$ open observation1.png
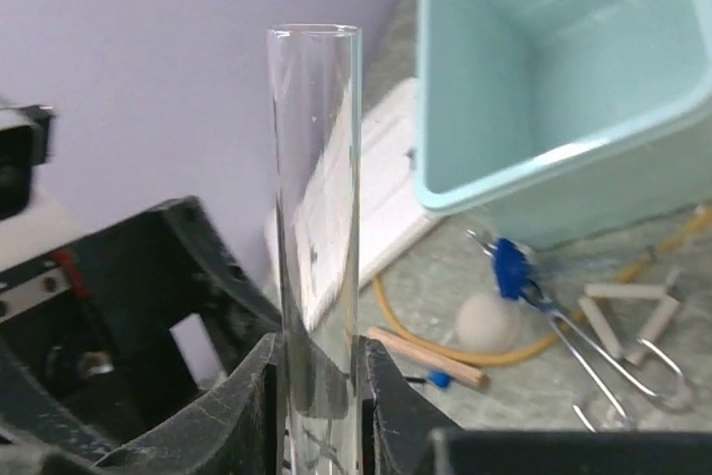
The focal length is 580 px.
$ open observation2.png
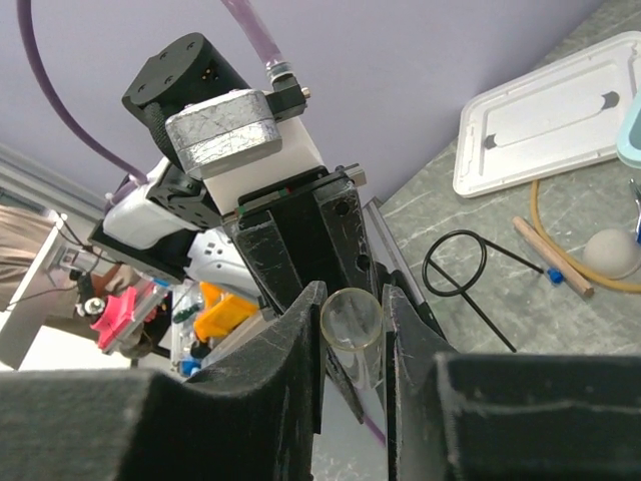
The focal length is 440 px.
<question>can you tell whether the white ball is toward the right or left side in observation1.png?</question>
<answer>right</answer>
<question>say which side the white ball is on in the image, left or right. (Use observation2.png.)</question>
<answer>right</answer>
